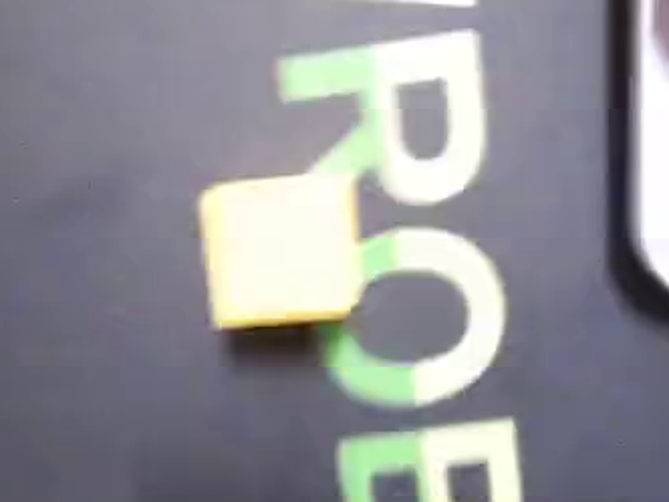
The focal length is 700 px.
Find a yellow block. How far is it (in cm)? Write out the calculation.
Pixel: (281, 236)
Edges: (275, 177), (289, 324)
Apparent size = √((289 - 275)² + (324 - 177)²) = 148 px
Real size ≈ 2.6 cm
Distance = focal length × real size / apparent size = 700 × 2.6 / 148 = 12.3 cm
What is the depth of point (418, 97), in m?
0.138
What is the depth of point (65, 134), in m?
0.139
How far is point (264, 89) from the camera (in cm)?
13.8
